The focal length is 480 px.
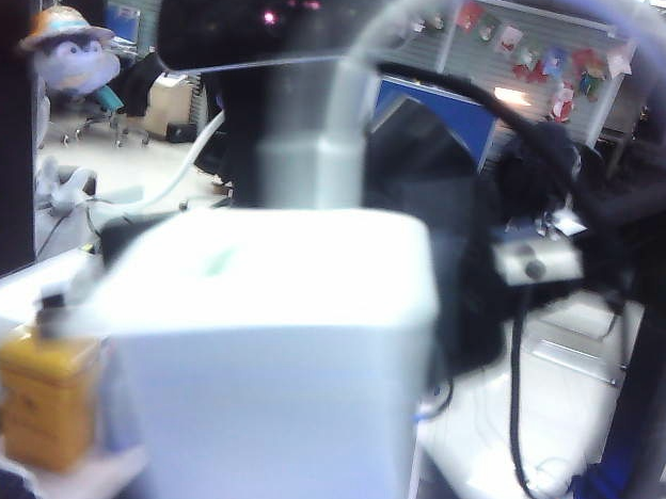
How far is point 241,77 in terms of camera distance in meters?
0.157

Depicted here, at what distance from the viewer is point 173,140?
4.111 m

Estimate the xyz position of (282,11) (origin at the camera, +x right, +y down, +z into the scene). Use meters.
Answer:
(-0.015, -0.070, 0.144)

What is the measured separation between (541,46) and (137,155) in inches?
136.26

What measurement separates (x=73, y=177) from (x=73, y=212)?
0.057m

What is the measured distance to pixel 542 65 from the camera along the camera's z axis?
4.217m

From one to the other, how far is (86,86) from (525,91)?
4513 millimetres

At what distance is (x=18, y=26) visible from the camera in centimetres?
40.7

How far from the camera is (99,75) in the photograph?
1.421 ft

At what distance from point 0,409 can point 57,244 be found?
0.274 meters

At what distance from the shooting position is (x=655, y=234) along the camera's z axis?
30.0 centimetres

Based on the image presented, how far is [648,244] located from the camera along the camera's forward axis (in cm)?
30.2

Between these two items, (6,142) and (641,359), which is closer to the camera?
(641,359)

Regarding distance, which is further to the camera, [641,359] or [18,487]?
[18,487]

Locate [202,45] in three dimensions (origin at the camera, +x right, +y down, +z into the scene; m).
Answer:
(-0.039, -0.061, 0.147)

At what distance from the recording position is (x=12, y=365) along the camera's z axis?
457 millimetres

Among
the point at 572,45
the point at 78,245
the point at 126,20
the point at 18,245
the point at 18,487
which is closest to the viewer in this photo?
the point at 18,487
